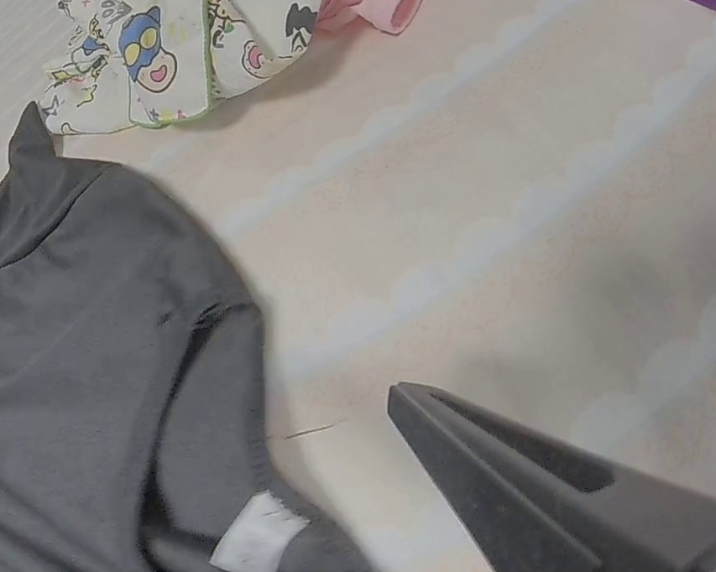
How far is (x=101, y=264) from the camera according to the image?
0.697 feet

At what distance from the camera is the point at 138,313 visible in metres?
0.194

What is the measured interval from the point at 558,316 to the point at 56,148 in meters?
0.351

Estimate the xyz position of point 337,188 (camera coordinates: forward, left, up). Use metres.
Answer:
(0.205, 0.009, 0.045)

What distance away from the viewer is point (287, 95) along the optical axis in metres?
0.234

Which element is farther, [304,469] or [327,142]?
[327,142]

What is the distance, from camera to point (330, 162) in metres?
0.211

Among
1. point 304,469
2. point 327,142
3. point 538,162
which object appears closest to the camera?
point 304,469

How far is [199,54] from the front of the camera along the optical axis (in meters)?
0.197

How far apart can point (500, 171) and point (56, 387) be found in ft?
0.776

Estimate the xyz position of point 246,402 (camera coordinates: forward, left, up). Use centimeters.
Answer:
(17.5, 4.2, -4.8)

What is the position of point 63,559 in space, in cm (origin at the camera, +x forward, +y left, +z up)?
(15.9, 11.8, -13.5)

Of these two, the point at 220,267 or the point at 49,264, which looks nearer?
the point at 220,267

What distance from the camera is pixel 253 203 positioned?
21.3 centimetres

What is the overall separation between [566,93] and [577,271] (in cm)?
8.3

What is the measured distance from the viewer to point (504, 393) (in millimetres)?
161

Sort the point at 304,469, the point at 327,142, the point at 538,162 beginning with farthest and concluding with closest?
1. the point at 327,142
2. the point at 538,162
3. the point at 304,469

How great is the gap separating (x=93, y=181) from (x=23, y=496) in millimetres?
190

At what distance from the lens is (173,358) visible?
183mm

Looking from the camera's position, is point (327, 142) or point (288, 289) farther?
point (327, 142)

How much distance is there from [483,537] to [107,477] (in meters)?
0.162

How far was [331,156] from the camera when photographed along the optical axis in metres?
0.212

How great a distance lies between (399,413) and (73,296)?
196mm
